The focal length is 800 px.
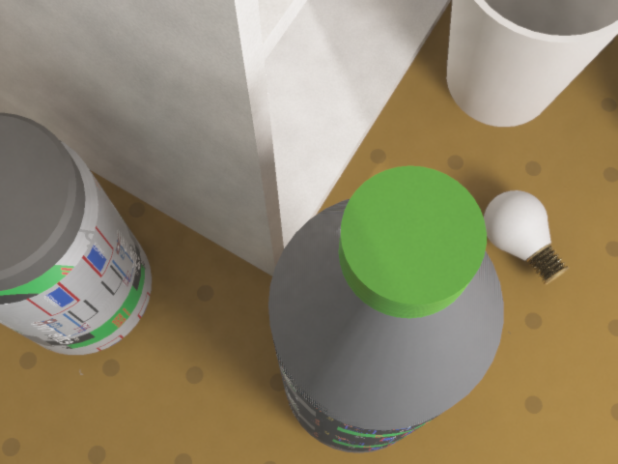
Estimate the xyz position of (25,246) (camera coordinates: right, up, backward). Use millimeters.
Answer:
(-89, -4, -252)

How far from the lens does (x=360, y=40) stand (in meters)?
0.408

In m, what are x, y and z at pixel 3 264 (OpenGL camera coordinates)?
(-0.095, -0.010, -0.250)

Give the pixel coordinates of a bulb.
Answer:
(523,232)

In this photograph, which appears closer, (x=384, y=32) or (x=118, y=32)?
(x=118, y=32)

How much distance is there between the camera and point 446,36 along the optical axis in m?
0.418

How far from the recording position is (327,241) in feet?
0.658

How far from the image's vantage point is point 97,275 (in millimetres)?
292

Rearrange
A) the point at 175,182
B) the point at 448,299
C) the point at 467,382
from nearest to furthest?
the point at 448,299 → the point at 467,382 → the point at 175,182

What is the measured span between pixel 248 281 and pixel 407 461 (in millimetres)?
108

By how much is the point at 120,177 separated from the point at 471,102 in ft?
0.562

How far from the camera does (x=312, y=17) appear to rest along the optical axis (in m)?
0.412

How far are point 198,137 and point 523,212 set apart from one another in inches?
6.52

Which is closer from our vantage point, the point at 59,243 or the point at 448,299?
the point at 448,299

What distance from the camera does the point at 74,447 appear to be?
35.3 cm

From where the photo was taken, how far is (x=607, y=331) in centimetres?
36.9

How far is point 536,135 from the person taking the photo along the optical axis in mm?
400

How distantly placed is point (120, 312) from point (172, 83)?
0.454 ft
